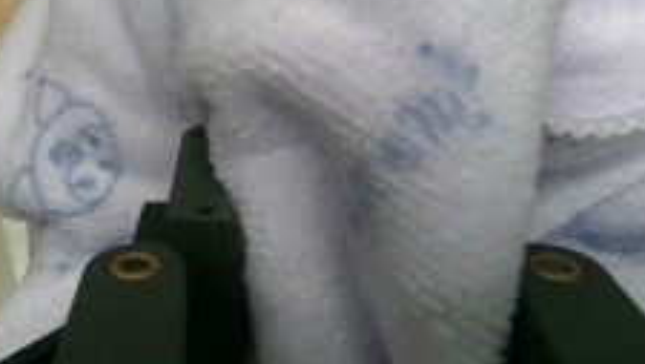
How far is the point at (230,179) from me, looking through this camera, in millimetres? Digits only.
85
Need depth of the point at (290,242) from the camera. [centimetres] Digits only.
8.1
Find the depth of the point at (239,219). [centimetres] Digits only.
8.3
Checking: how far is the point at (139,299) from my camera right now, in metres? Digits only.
0.069
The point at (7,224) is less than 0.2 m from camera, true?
no
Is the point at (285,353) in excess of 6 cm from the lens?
yes
